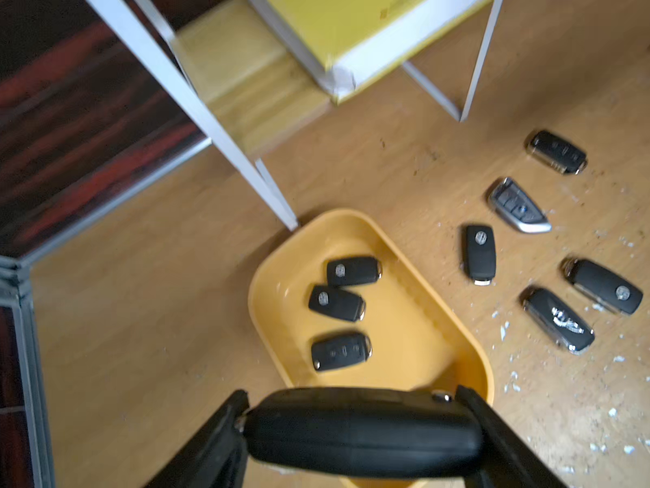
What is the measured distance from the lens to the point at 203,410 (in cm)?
34.1

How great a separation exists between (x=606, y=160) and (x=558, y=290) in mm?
182

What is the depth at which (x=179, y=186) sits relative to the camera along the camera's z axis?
0.473m

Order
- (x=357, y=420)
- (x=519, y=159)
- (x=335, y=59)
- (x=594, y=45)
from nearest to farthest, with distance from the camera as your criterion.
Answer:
(x=357, y=420), (x=335, y=59), (x=519, y=159), (x=594, y=45)

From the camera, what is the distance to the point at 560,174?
33.1 centimetres

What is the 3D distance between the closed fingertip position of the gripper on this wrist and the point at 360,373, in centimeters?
23.3

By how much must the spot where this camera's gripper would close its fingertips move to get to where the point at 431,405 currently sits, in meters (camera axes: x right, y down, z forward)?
(0.020, -0.012, -0.025)

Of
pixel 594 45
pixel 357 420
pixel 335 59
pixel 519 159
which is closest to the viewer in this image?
pixel 357 420

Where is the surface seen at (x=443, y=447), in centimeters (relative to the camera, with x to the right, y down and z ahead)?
(2.8, 4.5, 6.2)

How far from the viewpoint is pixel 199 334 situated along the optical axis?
376 mm

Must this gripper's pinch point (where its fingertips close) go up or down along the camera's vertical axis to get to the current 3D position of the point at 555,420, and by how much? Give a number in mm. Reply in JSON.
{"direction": "down", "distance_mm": 116}

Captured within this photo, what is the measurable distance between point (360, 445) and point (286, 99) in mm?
251

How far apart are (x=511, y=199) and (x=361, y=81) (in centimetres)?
23.9

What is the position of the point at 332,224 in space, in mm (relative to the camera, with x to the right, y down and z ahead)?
(11, -21, 330)

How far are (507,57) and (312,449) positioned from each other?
0.547 meters

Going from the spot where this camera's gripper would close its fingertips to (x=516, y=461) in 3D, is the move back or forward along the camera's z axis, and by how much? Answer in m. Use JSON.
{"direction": "back", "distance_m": 0.042}

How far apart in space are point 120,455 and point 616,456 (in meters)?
0.539

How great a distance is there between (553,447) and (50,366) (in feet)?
2.073

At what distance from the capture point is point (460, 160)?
368 mm

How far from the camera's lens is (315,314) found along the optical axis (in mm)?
343

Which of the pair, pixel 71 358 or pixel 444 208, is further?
pixel 71 358

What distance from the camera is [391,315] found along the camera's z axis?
0.321 meters

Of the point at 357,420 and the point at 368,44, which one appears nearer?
the point at 357,420

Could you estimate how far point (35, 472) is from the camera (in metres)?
0.370

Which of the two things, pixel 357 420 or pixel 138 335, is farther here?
pixel 138 335

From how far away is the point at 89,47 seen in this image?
0.353 metres

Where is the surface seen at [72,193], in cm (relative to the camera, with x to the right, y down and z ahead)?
(-39.2, -7.4, 46.5)
